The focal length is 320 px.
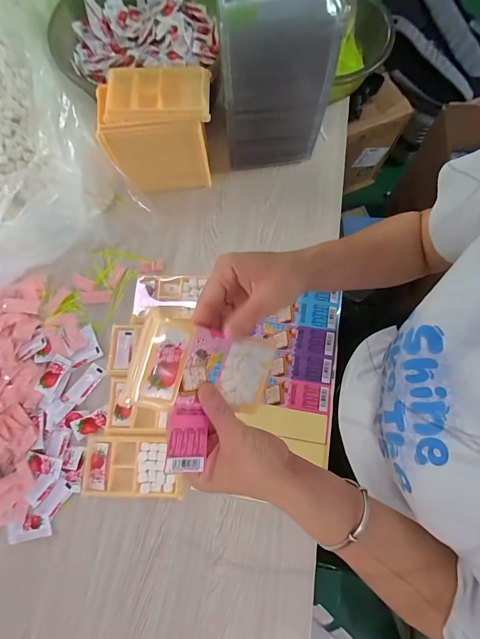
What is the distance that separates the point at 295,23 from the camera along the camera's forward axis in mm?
391

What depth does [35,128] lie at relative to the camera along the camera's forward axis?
0.474 m

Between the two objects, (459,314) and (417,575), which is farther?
(417,575)

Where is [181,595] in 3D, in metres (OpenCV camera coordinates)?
(-0.071, 0.338, 0.386)

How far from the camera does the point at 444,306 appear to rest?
25.7cm

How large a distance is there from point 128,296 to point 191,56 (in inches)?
16.16

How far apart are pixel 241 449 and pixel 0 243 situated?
434 mm

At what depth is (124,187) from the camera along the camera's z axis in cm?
50.8

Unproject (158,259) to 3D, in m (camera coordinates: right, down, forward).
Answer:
(-0.133, -0.098, 0.517)

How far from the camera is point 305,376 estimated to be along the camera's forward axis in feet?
1.492

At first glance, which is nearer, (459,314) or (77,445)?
(459,314)

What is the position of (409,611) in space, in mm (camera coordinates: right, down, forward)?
(150, 259, 279)

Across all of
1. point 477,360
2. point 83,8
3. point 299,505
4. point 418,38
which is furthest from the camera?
point 418,38

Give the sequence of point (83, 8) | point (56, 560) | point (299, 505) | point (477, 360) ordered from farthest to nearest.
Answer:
1. point (83, 8)
2. point (56, 560)
3. point (299, 505)
4. point (477, 360)

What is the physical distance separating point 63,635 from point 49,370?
1.079ft

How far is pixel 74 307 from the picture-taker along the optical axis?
1.608ft

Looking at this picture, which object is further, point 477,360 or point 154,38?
point 154,38

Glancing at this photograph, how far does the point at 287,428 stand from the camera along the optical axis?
1.431ft

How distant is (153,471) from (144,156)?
1.460 feet

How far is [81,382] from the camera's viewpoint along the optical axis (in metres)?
0.465

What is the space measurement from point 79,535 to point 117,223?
1.489 ft

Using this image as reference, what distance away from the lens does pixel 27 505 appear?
1.392ft

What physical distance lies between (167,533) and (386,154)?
4.383 feet
